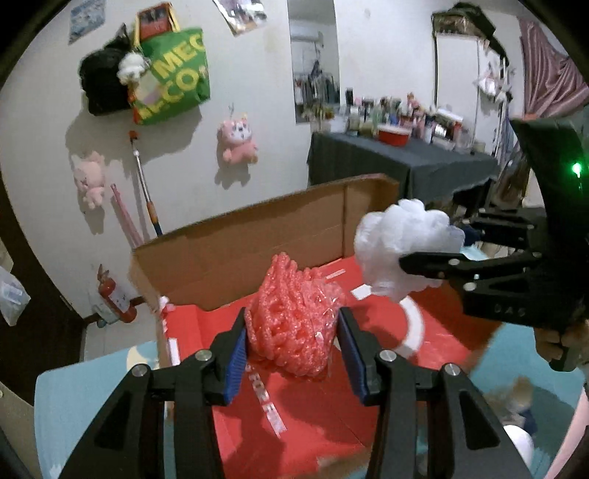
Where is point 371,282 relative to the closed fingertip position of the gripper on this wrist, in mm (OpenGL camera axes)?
(66, 11, -55)

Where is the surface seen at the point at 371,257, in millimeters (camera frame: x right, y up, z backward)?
(64, -2, -181)

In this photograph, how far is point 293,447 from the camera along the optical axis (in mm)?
167

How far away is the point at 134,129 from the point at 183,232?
3.116 feet

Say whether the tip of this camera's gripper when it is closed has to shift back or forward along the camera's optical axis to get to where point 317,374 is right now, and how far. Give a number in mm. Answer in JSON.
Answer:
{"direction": "back", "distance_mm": 33}

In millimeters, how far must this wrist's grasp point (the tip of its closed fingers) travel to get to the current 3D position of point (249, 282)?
195

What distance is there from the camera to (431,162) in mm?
727

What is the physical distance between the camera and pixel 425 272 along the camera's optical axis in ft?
0.458

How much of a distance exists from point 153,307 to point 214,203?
1.015 m

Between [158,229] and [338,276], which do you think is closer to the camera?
[338,276]

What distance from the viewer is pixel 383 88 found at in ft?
3.641

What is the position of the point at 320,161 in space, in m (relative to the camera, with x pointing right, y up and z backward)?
(0.139, 0.511, -1.157)

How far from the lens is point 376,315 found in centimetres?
28.7

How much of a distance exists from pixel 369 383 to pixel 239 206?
49.00 inches

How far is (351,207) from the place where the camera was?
321 mm

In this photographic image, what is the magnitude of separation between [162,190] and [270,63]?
831 mm

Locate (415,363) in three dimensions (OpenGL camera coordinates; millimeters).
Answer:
(148, -131, -225)

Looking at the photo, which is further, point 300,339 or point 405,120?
point 405,120

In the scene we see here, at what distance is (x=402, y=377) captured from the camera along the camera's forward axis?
0.203ft

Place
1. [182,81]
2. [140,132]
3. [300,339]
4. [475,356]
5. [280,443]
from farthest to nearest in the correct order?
[140,132]
[182,81]
[475,356]
[280,443]
[300,339]

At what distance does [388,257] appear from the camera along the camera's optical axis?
6.57 inches

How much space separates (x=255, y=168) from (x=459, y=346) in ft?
3.807

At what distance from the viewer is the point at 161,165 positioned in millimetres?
882

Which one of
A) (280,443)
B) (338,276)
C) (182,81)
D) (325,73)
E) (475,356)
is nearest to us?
(280,443)

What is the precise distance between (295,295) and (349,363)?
41mm

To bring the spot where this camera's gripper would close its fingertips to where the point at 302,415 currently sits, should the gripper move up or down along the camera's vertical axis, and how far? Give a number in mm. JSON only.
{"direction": "down", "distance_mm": 134}
